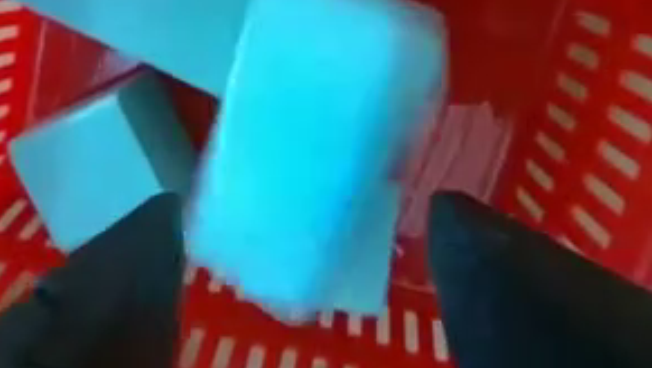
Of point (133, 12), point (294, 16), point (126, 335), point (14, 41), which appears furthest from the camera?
point (14, 41)

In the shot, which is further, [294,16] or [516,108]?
[516,108]

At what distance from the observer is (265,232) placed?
132 mm

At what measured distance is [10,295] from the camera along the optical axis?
0.531ft

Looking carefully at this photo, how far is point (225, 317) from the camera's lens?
17.2 cm

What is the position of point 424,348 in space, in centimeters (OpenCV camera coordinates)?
(2.3, 3.9, 18.1)

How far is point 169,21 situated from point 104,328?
0.293 feet

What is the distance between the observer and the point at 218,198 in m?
0.13

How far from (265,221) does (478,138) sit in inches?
2.86

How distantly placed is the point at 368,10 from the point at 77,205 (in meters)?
0.08

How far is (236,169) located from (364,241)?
37 millimetres

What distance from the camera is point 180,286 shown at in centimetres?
9.8

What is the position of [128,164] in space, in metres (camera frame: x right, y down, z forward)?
(-0.044, -0.004, 0.157)

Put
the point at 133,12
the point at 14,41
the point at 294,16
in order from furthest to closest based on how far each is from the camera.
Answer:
1. the point at 14,41
2. the point at 133,12
3. the point at 294,16

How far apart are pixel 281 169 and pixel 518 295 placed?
2.17 inches

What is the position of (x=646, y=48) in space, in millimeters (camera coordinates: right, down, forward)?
(58, -25, 137)

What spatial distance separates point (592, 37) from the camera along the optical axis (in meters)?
0.16

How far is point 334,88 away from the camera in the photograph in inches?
4.78

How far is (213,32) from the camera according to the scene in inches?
5.55

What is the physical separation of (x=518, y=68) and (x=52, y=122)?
109 mm

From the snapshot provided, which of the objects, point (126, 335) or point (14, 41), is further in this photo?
point (14, 41)

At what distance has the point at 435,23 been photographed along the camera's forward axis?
126 mm

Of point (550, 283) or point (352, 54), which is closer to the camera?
point (550, 283)
